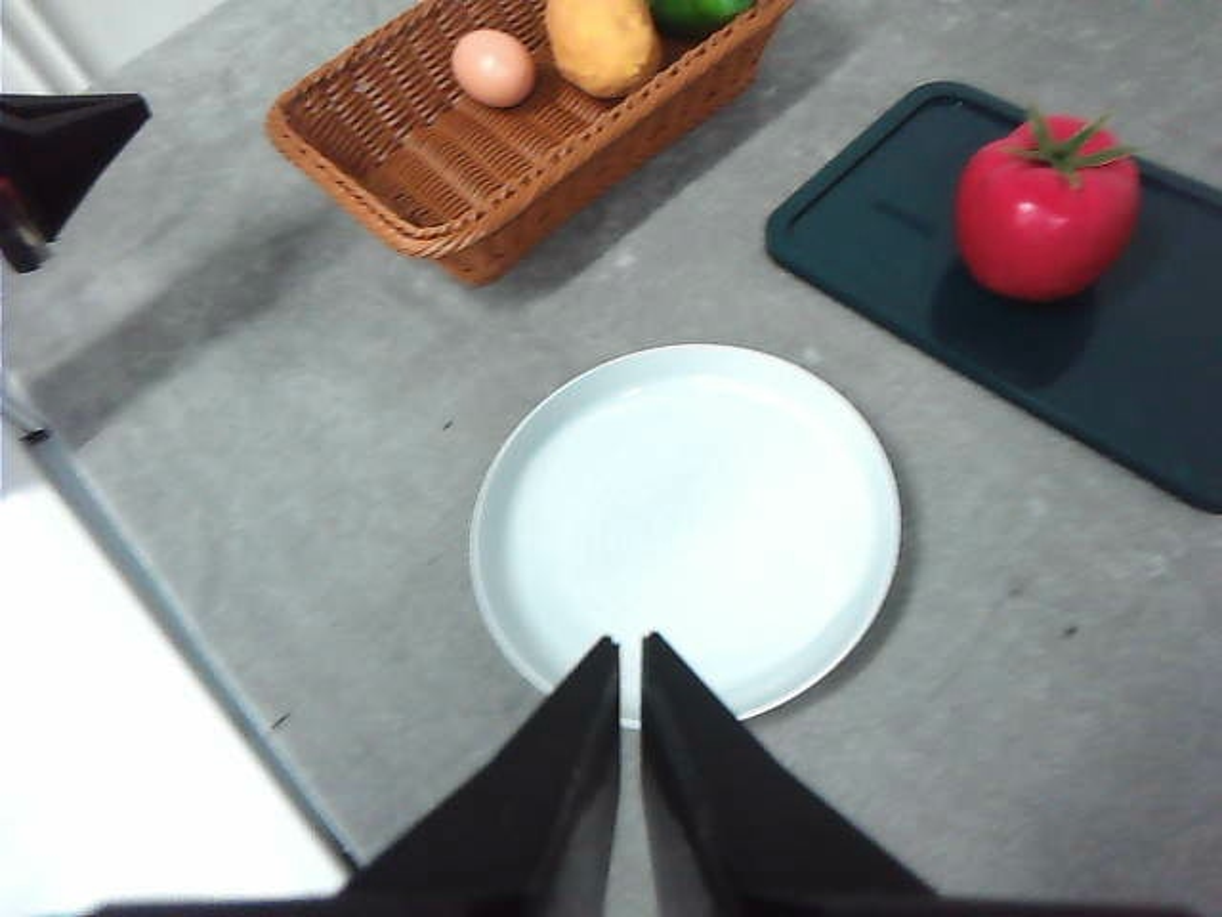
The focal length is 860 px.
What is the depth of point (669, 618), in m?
0.368
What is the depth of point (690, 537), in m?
0.386
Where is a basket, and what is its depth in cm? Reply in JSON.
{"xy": [461, 182], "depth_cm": 53.8}
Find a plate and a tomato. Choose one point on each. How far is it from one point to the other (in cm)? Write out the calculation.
Plate: at (697, 495), depth ~ 39.6 cm
Tomato: at (1045, 201), depth ~ 36.5 cm
Difference in the image plane ~ 19.1 cm
Depth difference = 39.6 - 36.5 = 3.1 cm
Total distance = sqrt(difference in the image plane**2 + depth difference**2) = sqrt(19.1**2 + 3.1**2) = 19.3 cm
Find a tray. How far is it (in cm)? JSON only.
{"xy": [1117, 363], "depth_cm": 39.2}
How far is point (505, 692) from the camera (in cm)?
36.7
